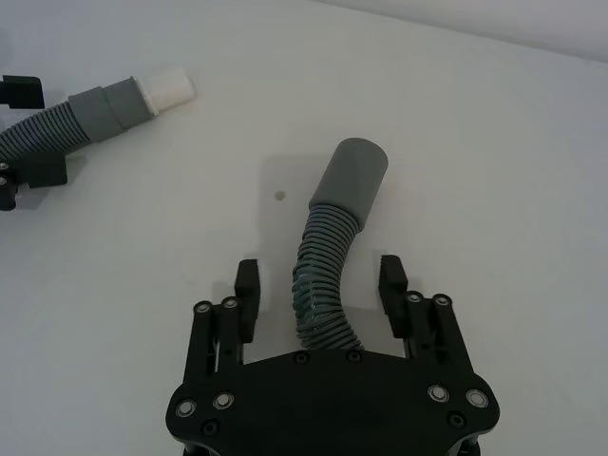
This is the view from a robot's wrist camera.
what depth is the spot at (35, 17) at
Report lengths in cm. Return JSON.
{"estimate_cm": 25.6}
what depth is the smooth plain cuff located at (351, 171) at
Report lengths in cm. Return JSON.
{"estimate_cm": 15.2}
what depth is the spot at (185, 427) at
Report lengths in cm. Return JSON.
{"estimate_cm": 9.5}
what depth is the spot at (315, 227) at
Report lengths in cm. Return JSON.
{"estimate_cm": 15.4}
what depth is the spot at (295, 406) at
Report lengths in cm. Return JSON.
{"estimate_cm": 9.8}
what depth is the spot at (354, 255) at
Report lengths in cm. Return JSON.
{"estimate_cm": 17.1}
